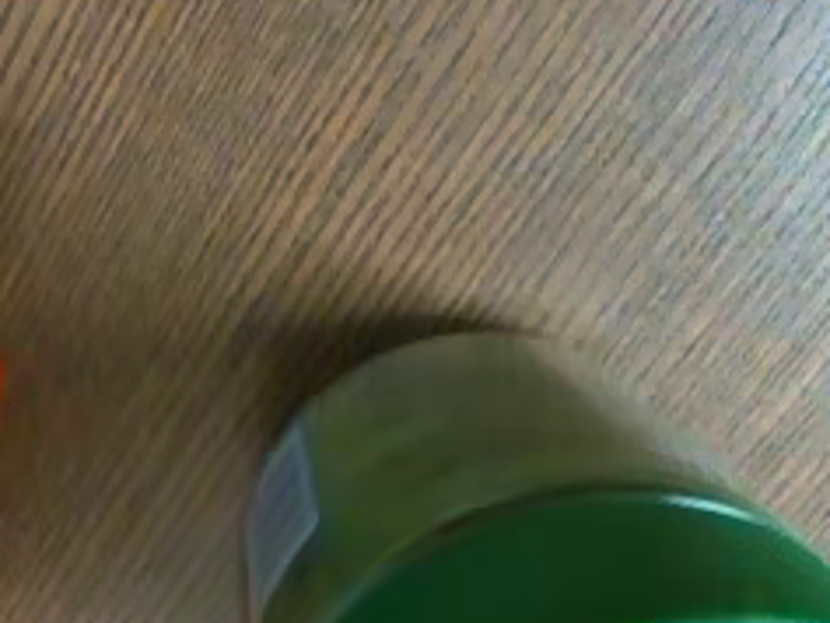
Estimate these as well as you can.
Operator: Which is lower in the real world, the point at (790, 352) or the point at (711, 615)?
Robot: It's the point at (790, 352).
